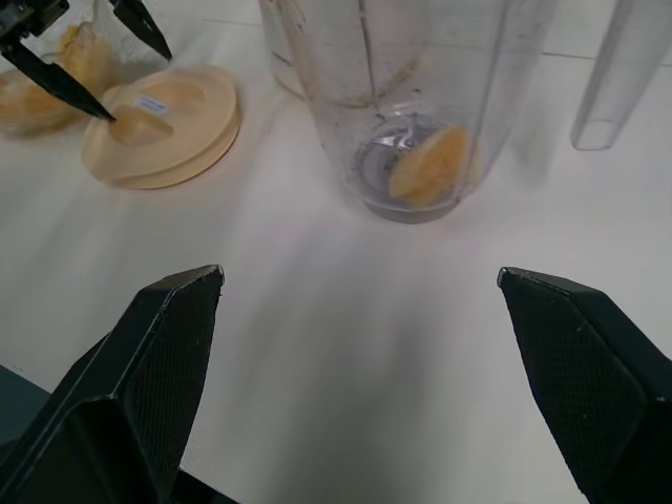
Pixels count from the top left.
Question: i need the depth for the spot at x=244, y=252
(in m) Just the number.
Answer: 0.271

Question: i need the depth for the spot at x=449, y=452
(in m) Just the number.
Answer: 0.184

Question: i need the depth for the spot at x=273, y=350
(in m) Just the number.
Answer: 0.228

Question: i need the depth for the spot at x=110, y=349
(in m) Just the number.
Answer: 0.062

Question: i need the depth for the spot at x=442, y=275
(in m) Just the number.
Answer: 0.235

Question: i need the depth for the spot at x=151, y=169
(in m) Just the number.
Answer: 0.318

